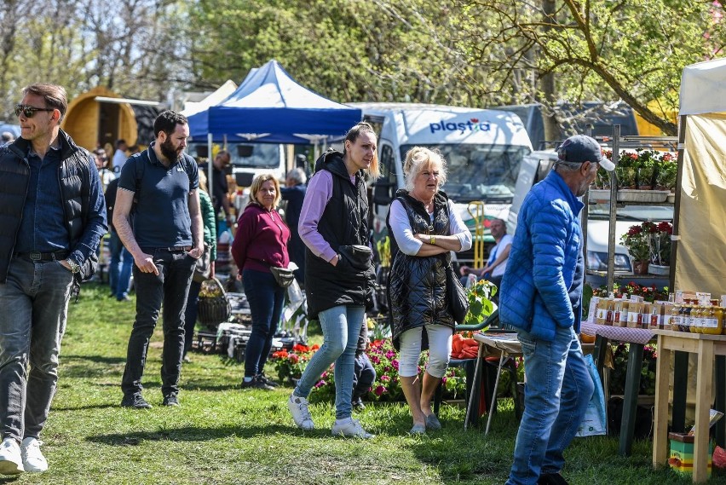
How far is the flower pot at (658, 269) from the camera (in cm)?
1377.1
